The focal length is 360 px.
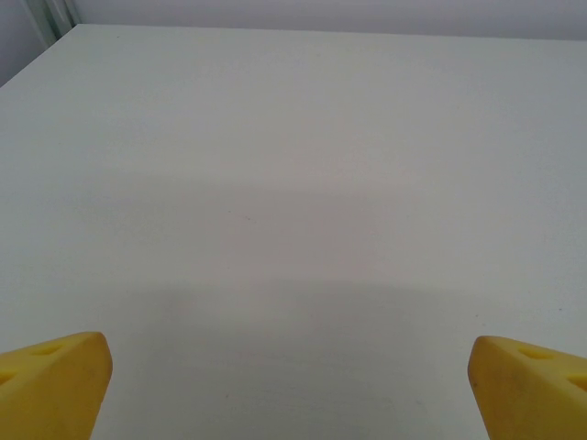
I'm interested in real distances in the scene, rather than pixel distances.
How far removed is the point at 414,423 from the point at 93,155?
0.864 ft

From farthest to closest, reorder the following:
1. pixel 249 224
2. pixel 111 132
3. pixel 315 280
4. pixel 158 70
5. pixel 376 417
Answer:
pixel 158 70 → pixel 111 132 → pixel 249 224 → pixel 315 280 → pixel 376 417

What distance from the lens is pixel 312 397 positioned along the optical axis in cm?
15.7

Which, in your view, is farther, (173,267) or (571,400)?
(173,267)

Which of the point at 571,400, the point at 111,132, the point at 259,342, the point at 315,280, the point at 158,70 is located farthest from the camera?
the point at 158,70

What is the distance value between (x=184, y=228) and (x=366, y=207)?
0.11 meters

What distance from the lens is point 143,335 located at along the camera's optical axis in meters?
0.17

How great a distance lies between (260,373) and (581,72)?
1.299 ft

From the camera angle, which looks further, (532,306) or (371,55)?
(371,55)

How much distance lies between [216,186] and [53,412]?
0.18 meters

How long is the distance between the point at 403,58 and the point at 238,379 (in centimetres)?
33.6

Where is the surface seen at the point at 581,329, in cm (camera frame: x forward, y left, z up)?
(17.5, -14.4, -5.4)

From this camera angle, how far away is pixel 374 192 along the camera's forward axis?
0.24 m

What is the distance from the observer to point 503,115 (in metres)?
0.29

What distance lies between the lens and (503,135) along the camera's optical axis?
0.907 feet

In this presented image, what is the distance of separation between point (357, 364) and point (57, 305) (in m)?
0.15

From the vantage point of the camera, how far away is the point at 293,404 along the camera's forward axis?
0.15 metres

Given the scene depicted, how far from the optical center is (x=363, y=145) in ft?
0.88

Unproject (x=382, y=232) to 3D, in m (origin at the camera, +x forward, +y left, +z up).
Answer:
(0.215, -0.055, -0.007)

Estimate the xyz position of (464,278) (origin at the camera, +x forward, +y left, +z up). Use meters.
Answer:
(0.195, -0.095, -0.032)

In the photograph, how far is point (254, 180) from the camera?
24.5cm

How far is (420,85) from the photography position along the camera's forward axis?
0.32 meters
